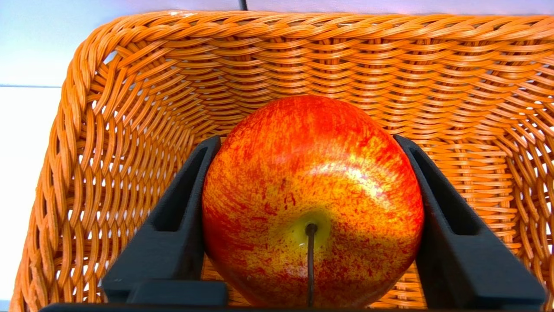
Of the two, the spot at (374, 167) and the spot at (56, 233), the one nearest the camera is the spot at (374, 167).
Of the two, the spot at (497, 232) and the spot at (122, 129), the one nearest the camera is the spot at (122, 129).
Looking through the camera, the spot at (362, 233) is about 7.8 centimetres away.
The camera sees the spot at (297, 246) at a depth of 8.1 centimetres.
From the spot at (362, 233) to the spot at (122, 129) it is 13.9 centimetres.
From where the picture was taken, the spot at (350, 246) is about 8.0 centimetres away.
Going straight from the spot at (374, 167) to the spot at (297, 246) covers 3.1 centimetres.
